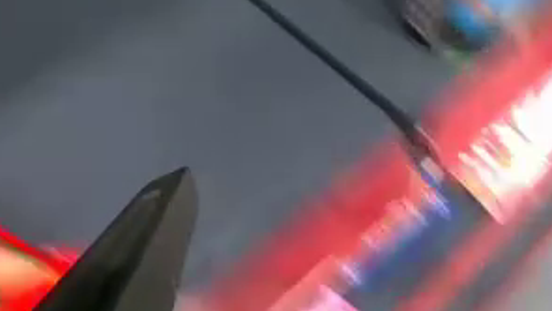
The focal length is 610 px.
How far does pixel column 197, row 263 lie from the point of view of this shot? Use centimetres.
I'd estimate 27 centimetres.
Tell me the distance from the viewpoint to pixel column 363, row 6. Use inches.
I'd say 14 inches.
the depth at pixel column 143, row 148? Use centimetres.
I'd estimate 31 centimetres.
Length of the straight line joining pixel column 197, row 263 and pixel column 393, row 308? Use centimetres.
Somewhere around 45 centimetres.
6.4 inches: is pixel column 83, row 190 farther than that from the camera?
Yes.
